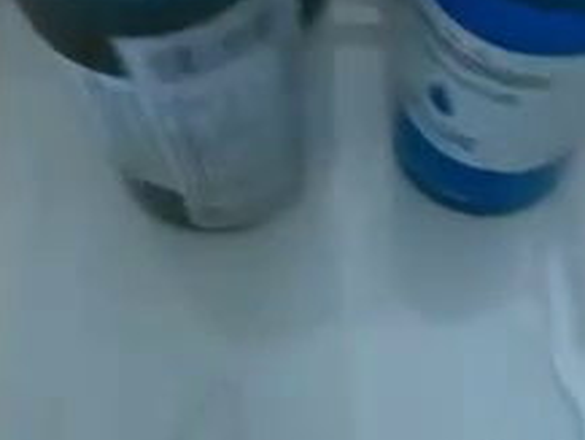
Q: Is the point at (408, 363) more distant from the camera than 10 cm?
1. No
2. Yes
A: 2.
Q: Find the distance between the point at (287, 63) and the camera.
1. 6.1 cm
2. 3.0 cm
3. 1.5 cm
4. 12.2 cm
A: 4.
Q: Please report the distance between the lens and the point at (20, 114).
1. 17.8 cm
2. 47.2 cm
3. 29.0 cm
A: 1.
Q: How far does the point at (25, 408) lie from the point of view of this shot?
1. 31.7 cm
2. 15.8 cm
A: 2.
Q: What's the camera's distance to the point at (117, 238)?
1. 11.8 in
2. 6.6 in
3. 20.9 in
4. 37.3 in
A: 2.
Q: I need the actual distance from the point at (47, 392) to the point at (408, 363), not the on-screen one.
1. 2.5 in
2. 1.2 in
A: 1.
